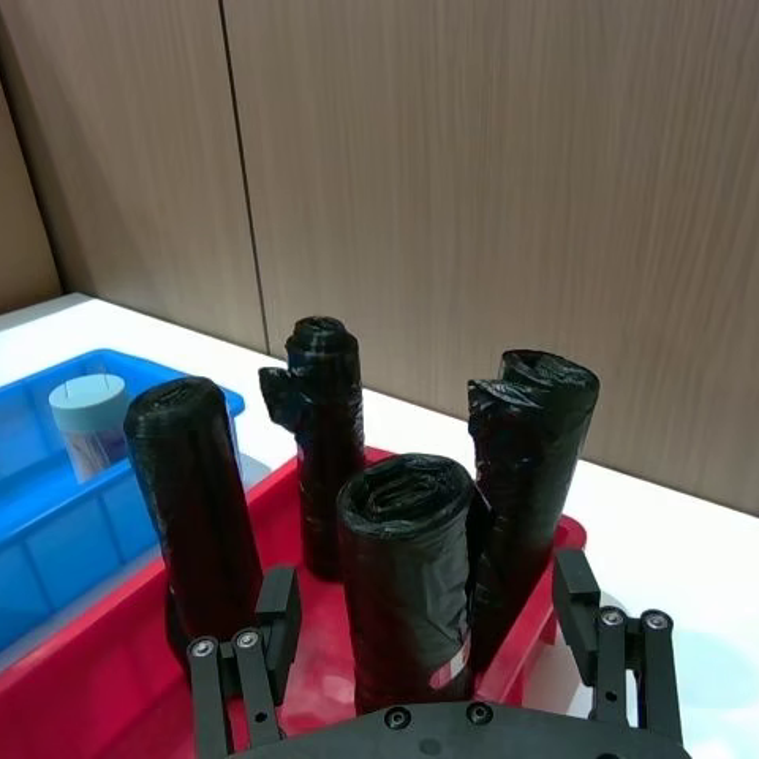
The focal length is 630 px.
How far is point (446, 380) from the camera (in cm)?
55.8
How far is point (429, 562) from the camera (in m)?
0.193
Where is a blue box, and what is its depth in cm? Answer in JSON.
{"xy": [11, 538], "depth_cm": 32.4}
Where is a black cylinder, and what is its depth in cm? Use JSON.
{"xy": [405, 509], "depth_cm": 20.0}
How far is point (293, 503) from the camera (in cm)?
37.8
